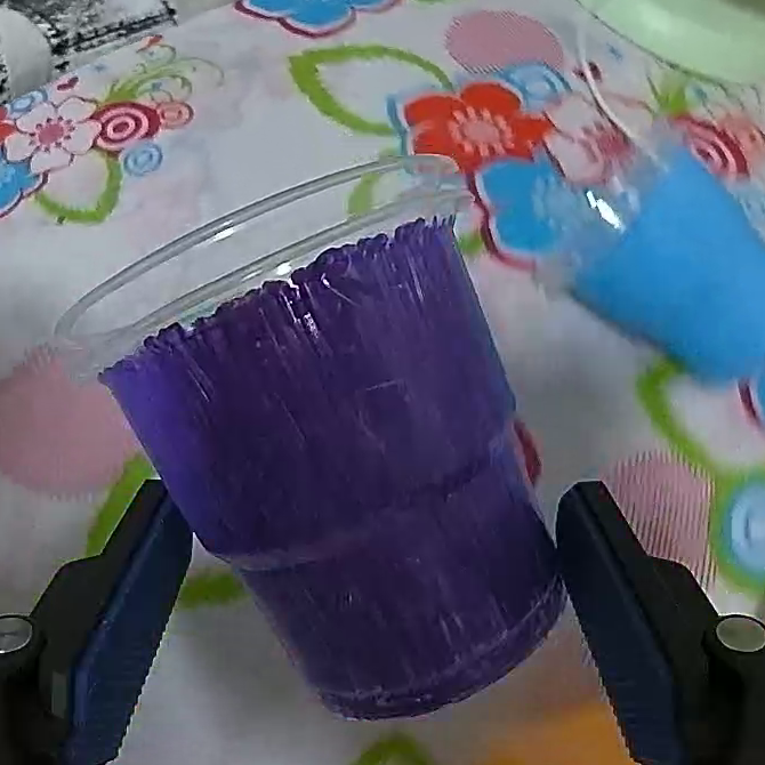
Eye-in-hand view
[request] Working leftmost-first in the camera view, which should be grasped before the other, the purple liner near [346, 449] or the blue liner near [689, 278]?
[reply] The purple liner
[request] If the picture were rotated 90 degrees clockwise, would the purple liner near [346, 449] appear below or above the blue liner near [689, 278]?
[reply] Above
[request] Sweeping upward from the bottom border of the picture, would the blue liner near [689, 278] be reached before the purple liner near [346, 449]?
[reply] No
